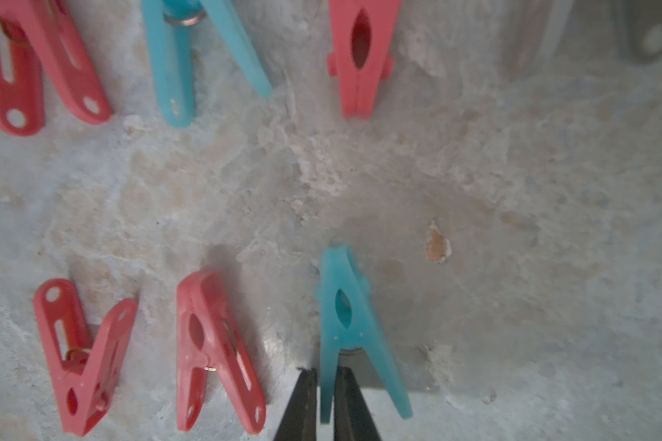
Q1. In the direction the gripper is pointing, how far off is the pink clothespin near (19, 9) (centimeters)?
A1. approx. 2.5 cm

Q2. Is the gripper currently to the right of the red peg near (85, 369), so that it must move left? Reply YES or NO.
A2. YES

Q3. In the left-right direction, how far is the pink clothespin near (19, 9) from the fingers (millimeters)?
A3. left by 81 mm

